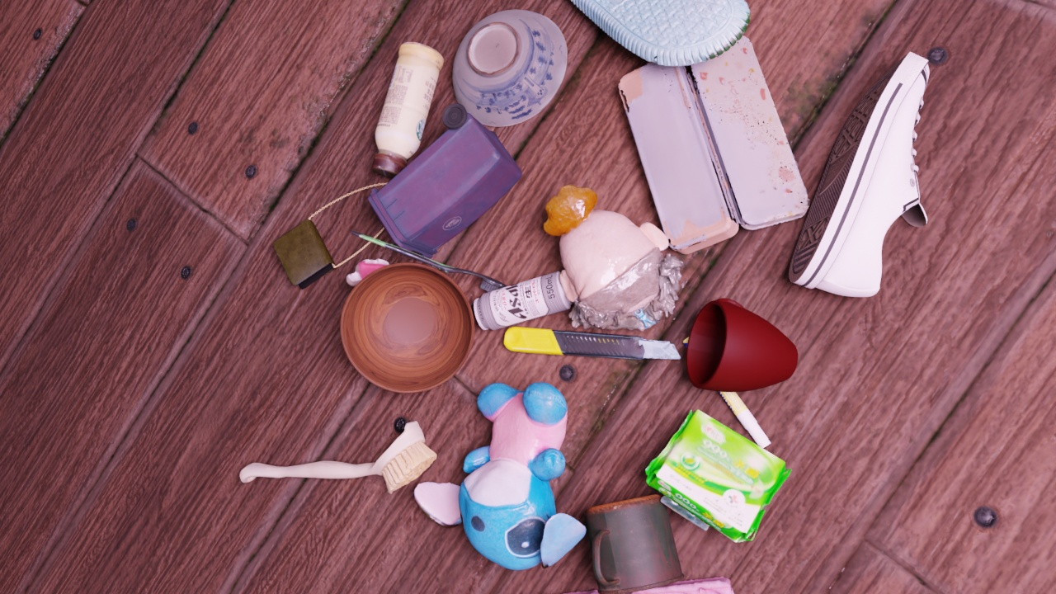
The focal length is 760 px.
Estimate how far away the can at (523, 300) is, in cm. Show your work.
Edge pixels: (473, 313), (571, 286)
Physical size ≈ 11.4 cm
Apparent size = √((571 − 473)² + (313 − 286)²) = 102 px
Distance = focal length × physical size ÷ apparent size = 760 × 11.4 ÷ 102 = 84.9 cm
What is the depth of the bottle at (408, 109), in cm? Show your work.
Edge pixels: (424, 44), (386, 176)
Physical size ≈ 17.0 cm
Apparent size = √((424 − 386)² + (176 − 44)²) = 137 px
Distance = focal length × physical size ÷ apparent size = 760 × 17.0 ÷ 137 = 94.3 cm
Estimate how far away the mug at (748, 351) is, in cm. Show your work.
Edge pixels: (685, 352), (798, 352)
Physical size ≈ 11.2 cm
Apparent size = 798 − 685 = 113 px
Distance = focal length × physical size ÷ apparent size = 760 × 11.2 ÷ 113 = 75.3 cm
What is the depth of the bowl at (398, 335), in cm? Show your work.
Edge pixels: (339, 326), (475, 326)
Physical size ≈ 15.5 cm
Apparent size = 475 − 339 = 136 px
Distance = focal length × physical size ÷ apparent size = 760 × 15.5 ÷ 136 = 86.6 cm
